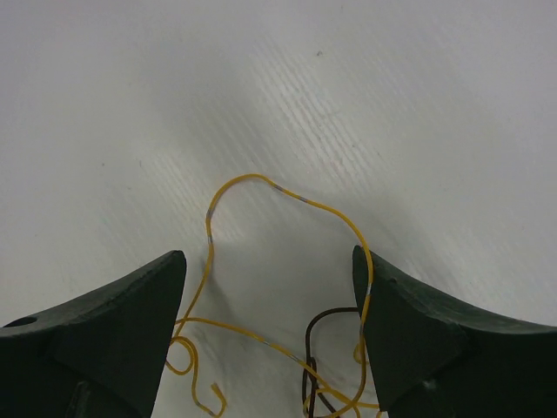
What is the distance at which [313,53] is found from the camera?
153 millimetres

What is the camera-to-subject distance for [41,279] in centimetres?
17.7

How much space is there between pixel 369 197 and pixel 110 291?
0.105 m

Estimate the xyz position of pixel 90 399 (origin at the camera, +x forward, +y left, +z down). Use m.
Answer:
(0.075, 0.042, 0.042)

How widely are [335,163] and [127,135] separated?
103mm

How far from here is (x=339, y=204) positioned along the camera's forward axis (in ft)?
0.495

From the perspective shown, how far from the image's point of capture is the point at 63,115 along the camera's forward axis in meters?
0.176

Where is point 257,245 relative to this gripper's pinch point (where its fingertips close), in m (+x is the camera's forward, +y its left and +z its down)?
(0.008, 0.005, -0.004)

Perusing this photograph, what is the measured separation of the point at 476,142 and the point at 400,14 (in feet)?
0.209

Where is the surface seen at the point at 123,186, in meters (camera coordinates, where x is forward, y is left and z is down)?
(0.169, 0.078, -0.012)

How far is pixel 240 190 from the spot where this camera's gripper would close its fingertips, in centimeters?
3.3

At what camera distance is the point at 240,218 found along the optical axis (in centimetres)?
15.9

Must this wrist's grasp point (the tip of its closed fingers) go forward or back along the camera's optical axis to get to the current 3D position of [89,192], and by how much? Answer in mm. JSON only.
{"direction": "forward", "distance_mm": 24}

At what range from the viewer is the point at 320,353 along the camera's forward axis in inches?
5.99

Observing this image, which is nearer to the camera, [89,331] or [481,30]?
[89,331]

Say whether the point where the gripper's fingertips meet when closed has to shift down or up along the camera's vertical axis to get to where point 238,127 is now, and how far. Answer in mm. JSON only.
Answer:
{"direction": "up", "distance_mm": 58}

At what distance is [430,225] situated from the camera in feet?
0.473

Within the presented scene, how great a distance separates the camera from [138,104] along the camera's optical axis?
0.551 ft

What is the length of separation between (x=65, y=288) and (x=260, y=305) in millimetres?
103

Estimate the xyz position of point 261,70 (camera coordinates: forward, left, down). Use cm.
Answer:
(15.7, 0.9, -6.4)

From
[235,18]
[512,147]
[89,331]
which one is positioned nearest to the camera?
[89,331]

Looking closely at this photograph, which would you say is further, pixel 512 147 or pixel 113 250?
pixel 113 250

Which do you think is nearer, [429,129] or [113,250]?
[429,129]

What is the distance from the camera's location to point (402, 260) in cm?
14.6

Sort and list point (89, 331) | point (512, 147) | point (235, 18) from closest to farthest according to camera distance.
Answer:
1. point (89, 331)
2. point (512, 147)
3. point (235, 18)

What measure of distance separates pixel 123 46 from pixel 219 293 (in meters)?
0.131
